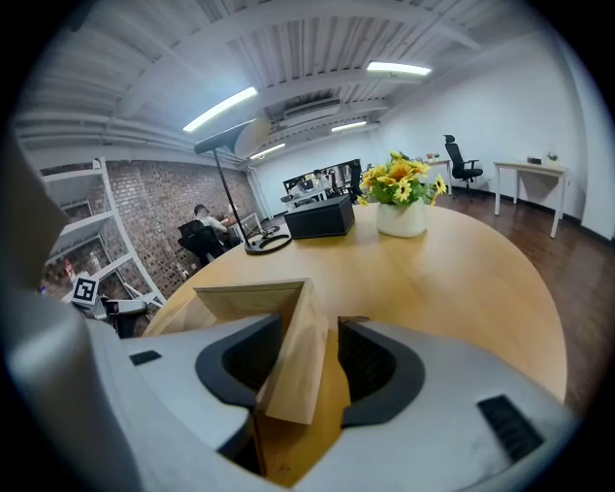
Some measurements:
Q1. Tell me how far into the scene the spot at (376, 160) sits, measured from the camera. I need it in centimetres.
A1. 469.9cm

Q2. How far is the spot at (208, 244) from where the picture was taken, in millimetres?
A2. 1721mm

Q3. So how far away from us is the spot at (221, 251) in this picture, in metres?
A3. 1.954m

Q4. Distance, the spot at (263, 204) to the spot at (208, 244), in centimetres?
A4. 424.5cm

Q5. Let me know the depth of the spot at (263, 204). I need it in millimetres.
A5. 5602mm

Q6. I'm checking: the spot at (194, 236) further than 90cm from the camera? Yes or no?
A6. yes

